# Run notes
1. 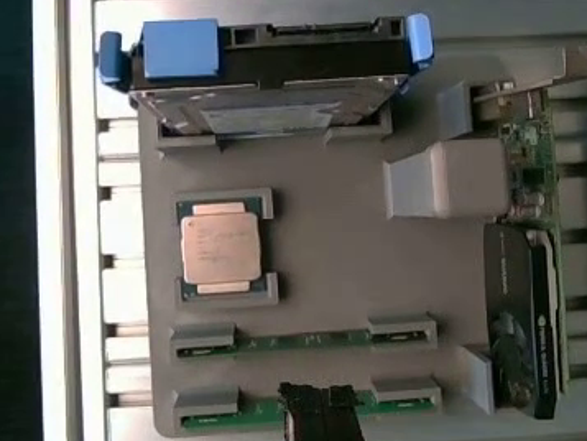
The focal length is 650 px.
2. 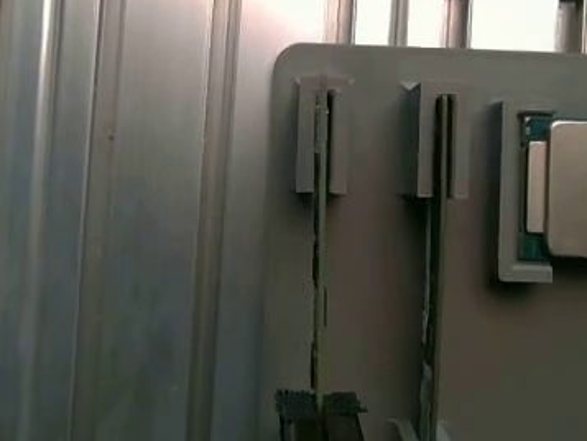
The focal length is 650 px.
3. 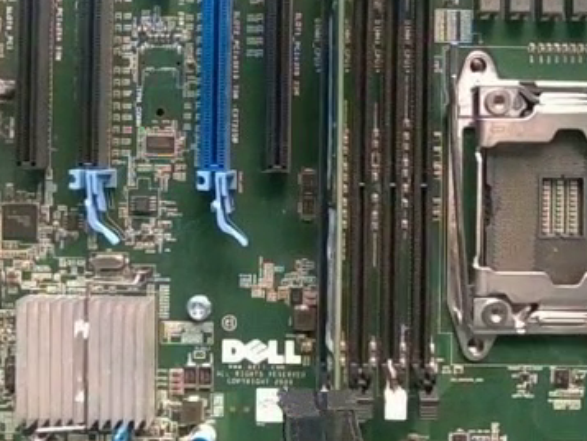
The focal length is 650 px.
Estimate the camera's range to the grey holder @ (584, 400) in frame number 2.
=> Somewhere near 0.220 m.
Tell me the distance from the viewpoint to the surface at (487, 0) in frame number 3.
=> I'd estimate 0.209 m.
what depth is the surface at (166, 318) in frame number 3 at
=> Somewhere near 0.223 m.
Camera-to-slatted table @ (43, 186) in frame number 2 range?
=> Roughly 0.224 m from the viewpoint.
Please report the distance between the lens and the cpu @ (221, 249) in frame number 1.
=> 0.362 m or so.
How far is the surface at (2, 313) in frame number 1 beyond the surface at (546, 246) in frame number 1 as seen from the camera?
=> That's about 0.897 m.
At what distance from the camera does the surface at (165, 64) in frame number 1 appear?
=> 0.222 m, roughly.
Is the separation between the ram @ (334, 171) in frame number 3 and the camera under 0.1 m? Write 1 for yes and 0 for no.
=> 0
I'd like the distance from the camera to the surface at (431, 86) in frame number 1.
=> Roughly 0.379 m from the viewpoint.
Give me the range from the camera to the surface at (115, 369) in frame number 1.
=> Somewhere near 0.384 m.
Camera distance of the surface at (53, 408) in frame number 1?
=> It's roughly 0.382 m from the lens.
